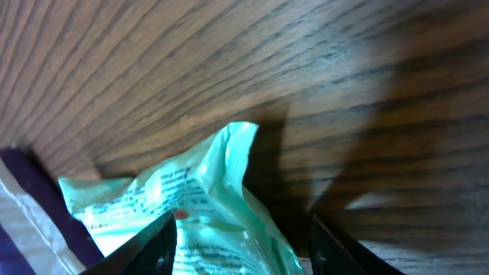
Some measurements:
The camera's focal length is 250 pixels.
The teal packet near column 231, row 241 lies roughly 7 mm from the fingertips.
